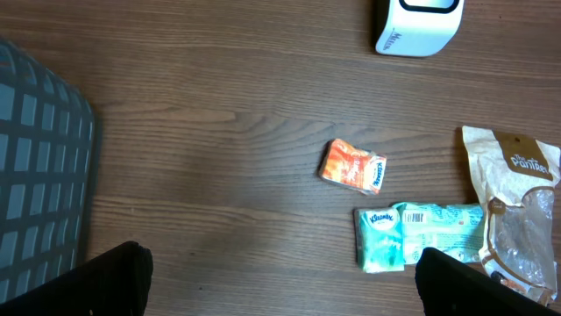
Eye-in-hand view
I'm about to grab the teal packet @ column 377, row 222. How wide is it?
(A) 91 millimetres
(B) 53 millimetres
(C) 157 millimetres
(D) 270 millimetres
(B) 53 millimetres
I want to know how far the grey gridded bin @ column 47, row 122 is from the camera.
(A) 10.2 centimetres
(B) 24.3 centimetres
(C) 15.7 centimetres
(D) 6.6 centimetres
(B) 24.3 centimetres
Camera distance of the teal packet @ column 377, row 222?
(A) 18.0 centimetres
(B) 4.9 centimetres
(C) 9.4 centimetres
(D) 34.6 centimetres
(D) 34.6 centimetres
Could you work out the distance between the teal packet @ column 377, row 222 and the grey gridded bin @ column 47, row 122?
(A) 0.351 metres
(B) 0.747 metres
(A) 0.351 metres
